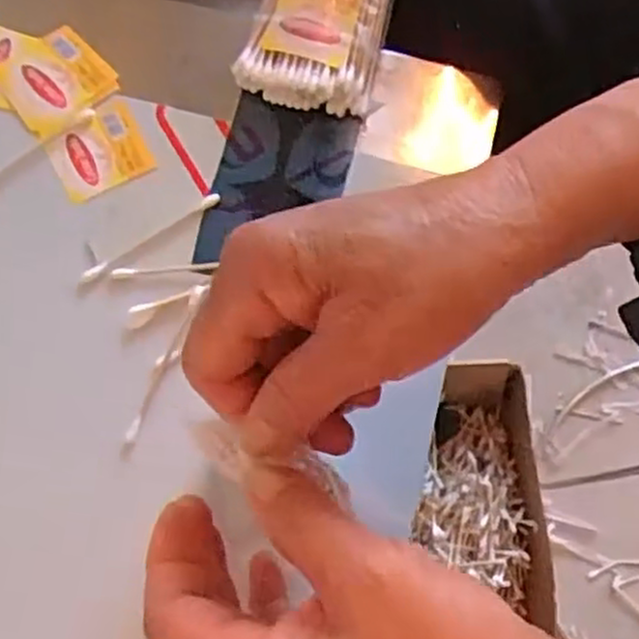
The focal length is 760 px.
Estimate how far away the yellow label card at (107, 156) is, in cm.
35.9
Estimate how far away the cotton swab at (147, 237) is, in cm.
34.7
